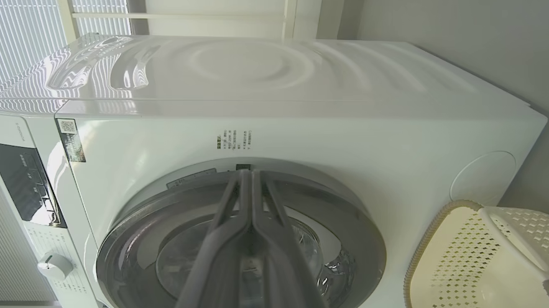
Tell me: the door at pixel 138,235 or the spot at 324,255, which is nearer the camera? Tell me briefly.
Going with the door at pixel 138,235.
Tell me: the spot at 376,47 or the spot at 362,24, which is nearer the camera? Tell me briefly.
Going with the spot at 376,47.
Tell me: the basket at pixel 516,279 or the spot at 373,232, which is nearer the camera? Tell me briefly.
Going with the spot at 373,232.
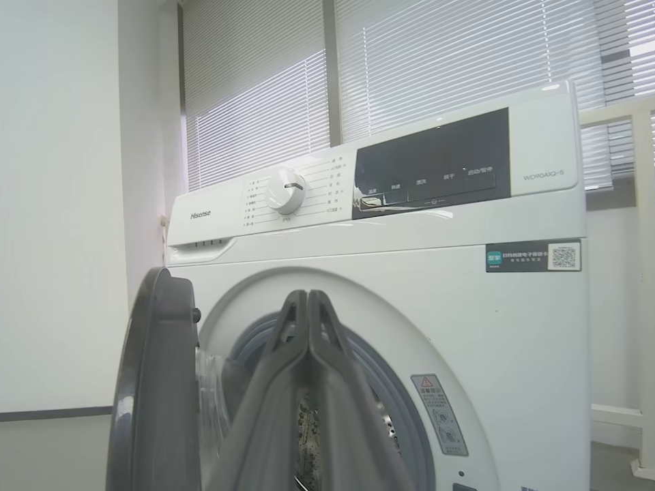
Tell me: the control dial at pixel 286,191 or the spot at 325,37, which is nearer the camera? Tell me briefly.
Going with the control dial at pixel 286,191.
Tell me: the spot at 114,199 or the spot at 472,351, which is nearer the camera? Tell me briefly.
Going with the spot at 472,351.
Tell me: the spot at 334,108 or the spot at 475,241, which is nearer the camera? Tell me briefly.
Going with the spot at 475,241.
